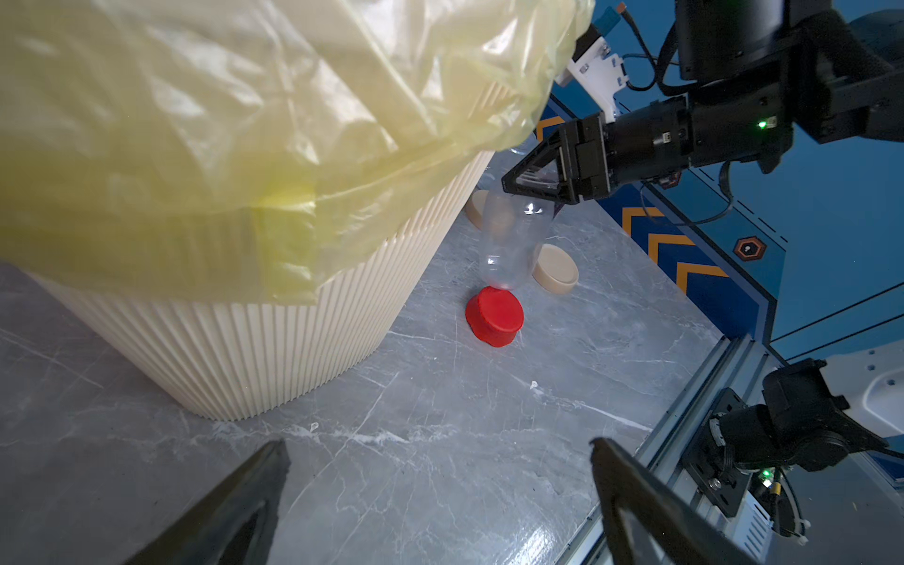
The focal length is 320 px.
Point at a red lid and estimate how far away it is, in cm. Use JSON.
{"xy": [494, 312], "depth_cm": 38.3}
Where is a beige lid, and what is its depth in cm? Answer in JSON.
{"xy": [557, 269], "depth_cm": 48.8}
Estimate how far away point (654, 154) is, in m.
0.256
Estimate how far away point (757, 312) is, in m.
0.610
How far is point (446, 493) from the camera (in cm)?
28.1
